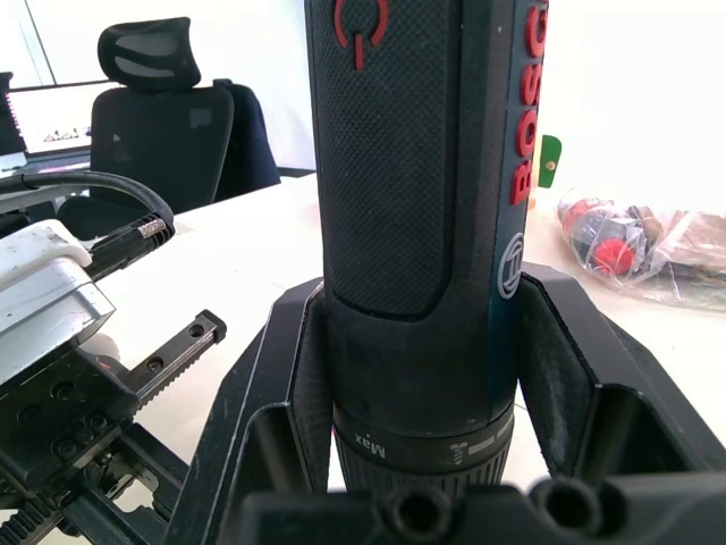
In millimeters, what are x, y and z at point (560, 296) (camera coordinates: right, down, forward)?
(33, 5, 75)

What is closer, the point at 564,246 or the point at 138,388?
the point at 138,388

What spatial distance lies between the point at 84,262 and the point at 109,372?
0.035m

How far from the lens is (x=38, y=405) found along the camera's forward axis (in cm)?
12.6

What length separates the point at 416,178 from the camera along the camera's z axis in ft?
0.209

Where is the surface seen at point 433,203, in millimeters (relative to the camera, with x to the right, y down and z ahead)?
(10, -9, 64)

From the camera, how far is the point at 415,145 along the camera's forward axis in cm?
6.2

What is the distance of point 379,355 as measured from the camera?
76 mm

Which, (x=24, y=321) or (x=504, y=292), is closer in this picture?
(x=504, y=292)

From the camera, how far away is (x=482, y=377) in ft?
0.254

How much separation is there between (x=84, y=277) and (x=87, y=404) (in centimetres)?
3.8

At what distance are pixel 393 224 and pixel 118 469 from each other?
5.26 inches

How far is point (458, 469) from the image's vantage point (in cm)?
8.4

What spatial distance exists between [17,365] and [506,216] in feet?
0.415

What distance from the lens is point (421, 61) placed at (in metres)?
0.059

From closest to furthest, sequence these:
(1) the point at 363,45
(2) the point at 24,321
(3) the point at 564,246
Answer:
(1) the point at 363,45
(2) the point at 24,321
(3) the point at 564,246

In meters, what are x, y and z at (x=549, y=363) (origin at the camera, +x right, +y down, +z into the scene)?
(0.029, 0.015, 0.070)

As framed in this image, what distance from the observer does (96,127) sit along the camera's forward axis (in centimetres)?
111.4

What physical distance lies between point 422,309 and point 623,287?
14.79 inches

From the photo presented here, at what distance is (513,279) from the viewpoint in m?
0.076

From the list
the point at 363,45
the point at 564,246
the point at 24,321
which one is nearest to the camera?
the point at 363,45

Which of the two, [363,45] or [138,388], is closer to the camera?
[363,45]

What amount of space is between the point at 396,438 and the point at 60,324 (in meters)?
0.100
